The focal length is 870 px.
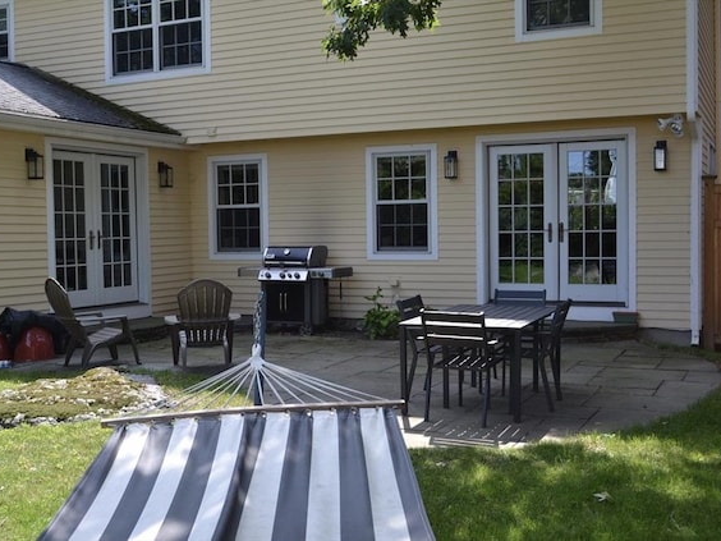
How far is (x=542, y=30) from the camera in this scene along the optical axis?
411 inches

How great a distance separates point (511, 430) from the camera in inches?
240

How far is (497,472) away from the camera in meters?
4.98

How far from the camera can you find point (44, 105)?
1079cm

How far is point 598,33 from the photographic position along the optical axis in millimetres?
10084

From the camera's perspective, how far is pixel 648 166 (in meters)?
10.3

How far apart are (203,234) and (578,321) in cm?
571

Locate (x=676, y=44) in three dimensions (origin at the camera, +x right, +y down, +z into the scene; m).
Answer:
(3.54, -2.53, 9.72)

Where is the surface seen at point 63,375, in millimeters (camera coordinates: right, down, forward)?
(-2948, 1040, 8564)

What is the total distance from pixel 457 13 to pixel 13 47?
7.28 m

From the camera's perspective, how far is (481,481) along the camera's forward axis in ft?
15.8

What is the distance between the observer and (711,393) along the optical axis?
721cm

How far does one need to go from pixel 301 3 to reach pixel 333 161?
7.11 feet

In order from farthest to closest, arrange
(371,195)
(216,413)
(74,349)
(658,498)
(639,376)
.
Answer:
(371,195) > (74,349) > (639,376) > (658,498) > (216,413)

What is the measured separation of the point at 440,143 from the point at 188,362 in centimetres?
443

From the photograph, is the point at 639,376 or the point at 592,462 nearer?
the point at 592,462

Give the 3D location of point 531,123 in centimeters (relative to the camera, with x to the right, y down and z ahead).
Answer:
(211, -181, 1072)

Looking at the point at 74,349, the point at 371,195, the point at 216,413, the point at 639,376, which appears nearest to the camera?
the point at 216,413

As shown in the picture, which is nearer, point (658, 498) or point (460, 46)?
point (658, 498)

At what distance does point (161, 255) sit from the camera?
1257 centimetres

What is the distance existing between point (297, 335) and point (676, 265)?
16.0ft

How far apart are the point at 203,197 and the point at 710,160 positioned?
730cm
